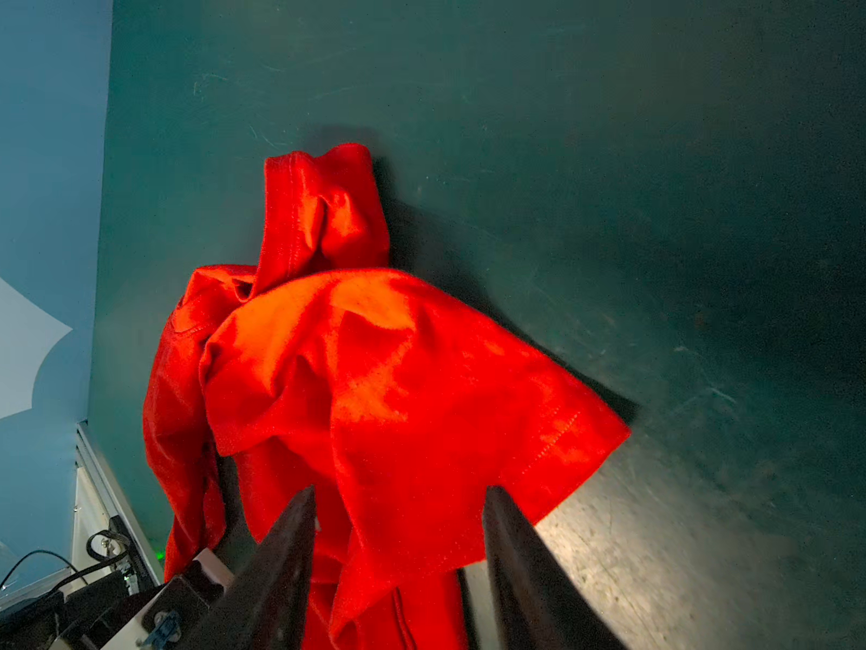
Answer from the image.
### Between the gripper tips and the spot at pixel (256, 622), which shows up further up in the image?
the gripper tips

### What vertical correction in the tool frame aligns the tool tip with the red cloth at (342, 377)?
down by 2.5 centimetres

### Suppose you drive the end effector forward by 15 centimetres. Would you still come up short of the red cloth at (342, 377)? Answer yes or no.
no

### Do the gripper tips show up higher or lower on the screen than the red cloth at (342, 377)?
lower

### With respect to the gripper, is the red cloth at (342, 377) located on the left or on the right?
left

